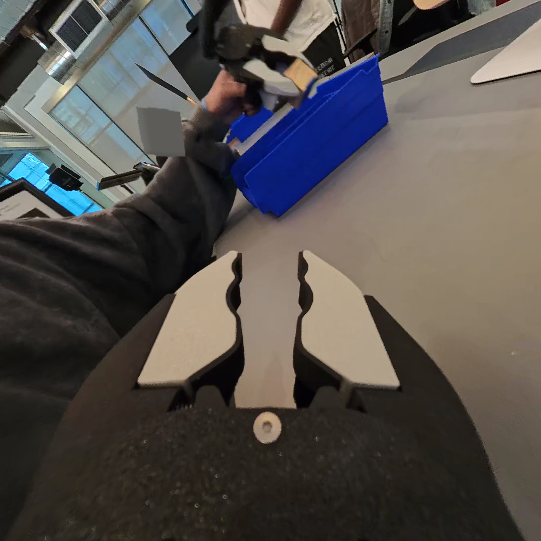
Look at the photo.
lens-to-dark grey sleeve located at [88, 263] distance - 34.9 centimeters.
far object the point at [266, 254] vs the point at [110, 405] - The point at [266, 254].
the point at [140, 22] distance from lens - 361.6 centimeters.
more distant of the point at [220, 76] / the point at [180, 19] - The point at [180, 19].
straight-line distance the point at [266, 254] to the dark grey sleeve located at [88, 263] - 27.6 centimeters.
the point at [361, 312] z-depth - 8.5 centimeters.
straight-line distance the point at [220, 76] to the point at [361, 312] - 50.4 centimeters.
